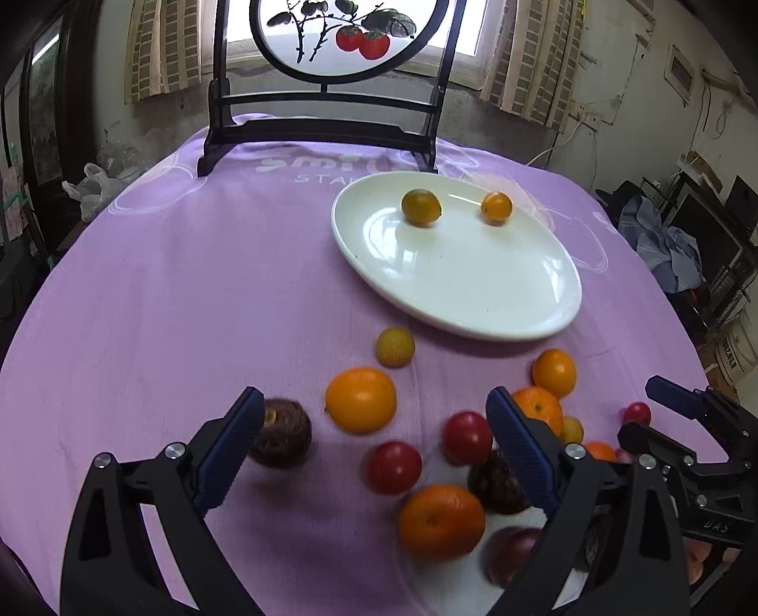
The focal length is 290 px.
Input: For grasp planning: is the width of the small yellow-green fruit at column 394, row 347 less than 3.8 centimetres? (yes/no)
Output: Yes.
Input: How far should the white plate at column 474, row 303 move left/right, up/down and forward/back, in the camera's frame, to reach where the small yellow-green fruit at column 394, row 347 is? (Unit: centimetres)
Output: 7.0 centimetres to the left, 2.9 centimetres down and 5.1 centimetres back.
